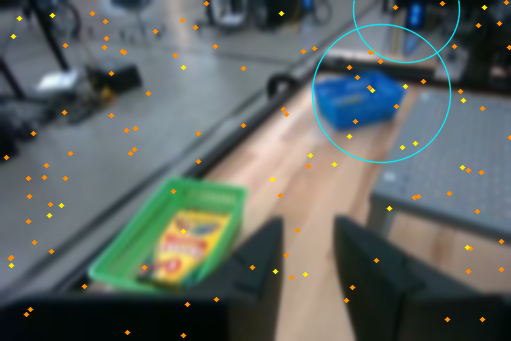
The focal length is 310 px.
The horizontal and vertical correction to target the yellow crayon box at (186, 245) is 4.6 inches left and 5.4 inches down.
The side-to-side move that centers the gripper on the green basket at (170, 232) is 5.6 inches left.
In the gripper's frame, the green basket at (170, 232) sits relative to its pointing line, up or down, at 5.2 inches down.
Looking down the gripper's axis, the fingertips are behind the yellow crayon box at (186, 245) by 7.8 inches.
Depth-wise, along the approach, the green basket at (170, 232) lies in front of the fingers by 8.6 inches.
